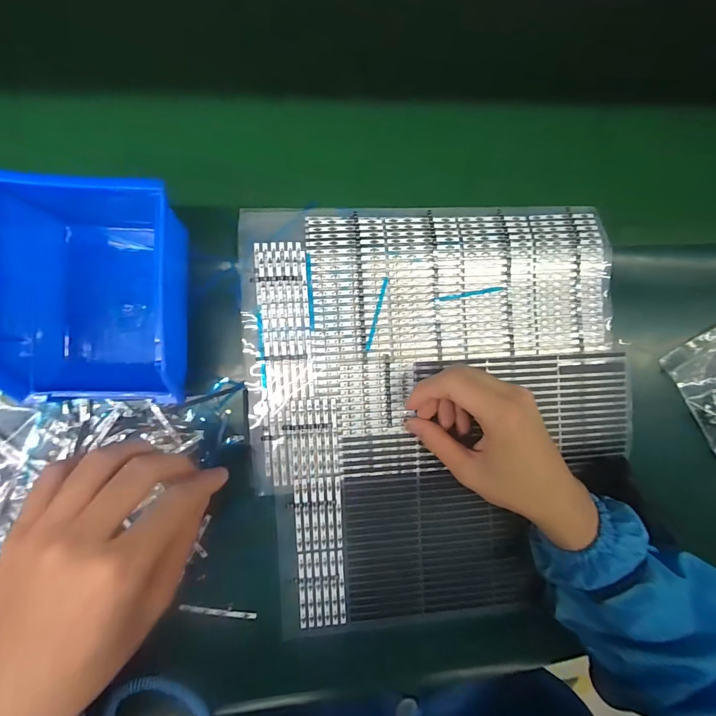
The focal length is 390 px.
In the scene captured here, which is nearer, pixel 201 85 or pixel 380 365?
pixel 380 365

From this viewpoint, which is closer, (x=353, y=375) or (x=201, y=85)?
(x=353, y=375)

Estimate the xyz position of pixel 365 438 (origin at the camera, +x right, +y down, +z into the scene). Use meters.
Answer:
(0.006, 0.065, 0.315)

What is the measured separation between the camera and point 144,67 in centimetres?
44.0

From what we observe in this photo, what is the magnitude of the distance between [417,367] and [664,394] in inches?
9.41

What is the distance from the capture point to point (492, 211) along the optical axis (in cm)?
33.3

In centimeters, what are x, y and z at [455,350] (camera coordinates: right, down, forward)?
(8.1, -0.6, 32.2)

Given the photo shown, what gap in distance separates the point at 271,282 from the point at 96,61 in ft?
1.169

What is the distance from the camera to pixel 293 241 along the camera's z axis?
1.012 feet

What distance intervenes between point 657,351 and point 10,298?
19.54 inches

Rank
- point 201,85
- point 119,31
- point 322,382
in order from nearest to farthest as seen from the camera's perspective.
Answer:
1. point 322,382
2. point 119,31
3. point 201,85

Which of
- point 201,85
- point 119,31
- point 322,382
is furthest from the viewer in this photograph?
point 201,85

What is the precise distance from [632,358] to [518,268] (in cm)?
14.5

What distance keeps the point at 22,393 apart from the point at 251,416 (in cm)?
14.8

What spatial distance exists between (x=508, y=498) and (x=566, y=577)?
76 mm

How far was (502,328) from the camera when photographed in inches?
12.87

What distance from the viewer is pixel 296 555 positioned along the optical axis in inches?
12.34

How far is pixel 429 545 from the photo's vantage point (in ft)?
1.076

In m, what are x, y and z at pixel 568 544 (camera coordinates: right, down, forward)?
(0.151, 0.134, 0.276)

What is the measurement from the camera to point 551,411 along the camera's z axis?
0.335 metres

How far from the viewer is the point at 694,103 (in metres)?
0.476

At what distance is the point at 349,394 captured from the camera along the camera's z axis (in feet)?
1.024

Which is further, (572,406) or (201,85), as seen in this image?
(201,85)
